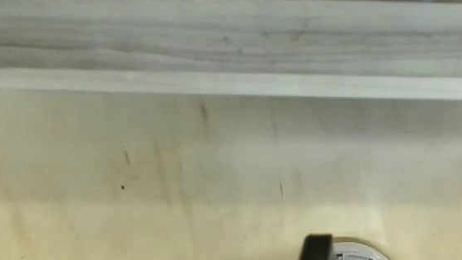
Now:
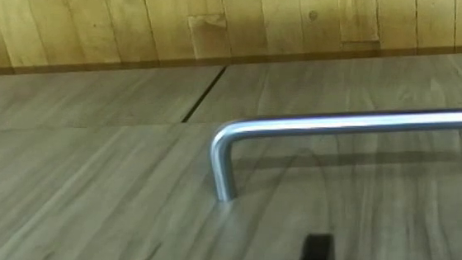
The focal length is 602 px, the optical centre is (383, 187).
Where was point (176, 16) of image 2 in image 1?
hidden
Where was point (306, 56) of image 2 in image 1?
hidden
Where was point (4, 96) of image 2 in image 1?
out of view
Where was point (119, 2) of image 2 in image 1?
out of view
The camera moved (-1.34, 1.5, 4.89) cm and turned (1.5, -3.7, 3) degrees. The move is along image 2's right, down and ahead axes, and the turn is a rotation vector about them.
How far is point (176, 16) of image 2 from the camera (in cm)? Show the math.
In image 1: hidden, so can't triangulate
Depth by eye: about 91.4 cm
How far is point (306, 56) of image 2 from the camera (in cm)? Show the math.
In image 1: hidden, so can't triangulate
Depth by eye: about 94.1 cm
